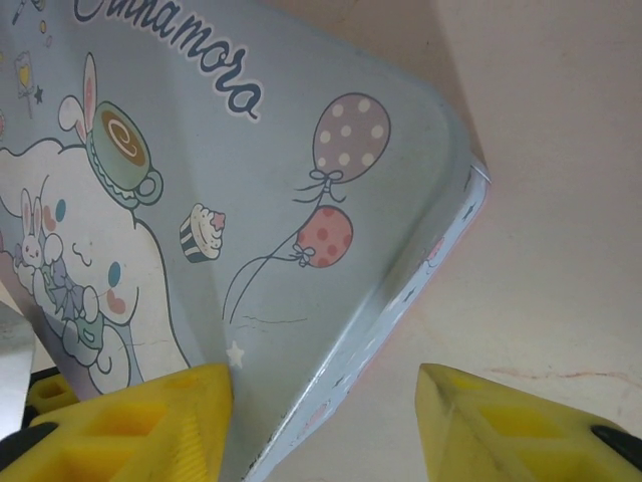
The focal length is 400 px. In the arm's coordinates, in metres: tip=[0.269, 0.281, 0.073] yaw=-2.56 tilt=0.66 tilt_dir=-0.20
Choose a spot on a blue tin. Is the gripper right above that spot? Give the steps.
Blue tin: at (252, 201)
Where the gripper would land: (324, 382)
Offset right in the image ≈ -0.008 m
Offset up in the image ≈ 0.042 m
Image right, in the arm's axes = (cos(yaw), sin(yaw)) = (cos(-2.56), sin(-2.56)) = (-0.836, -0.549)
Image up, in the arm's axes = (-sin(yaw), cos(yaw)) = (0.549, -0.836)
Move = offset right × image right + offset up × image up = -0.008 × (-0.836, -0.549) + 0.042 × (0.549, -0.836) = (0.030, -0.031) m
Target = tip + move = (0.269, 0.281) + (0.030, -0.031) = (0.299, 0.250) m
Length of the move = √(0.030² + (-0.031)²) = 0.043 m
Lined up (within 0.02 m)? 0.043 ≥ 0.02, so no
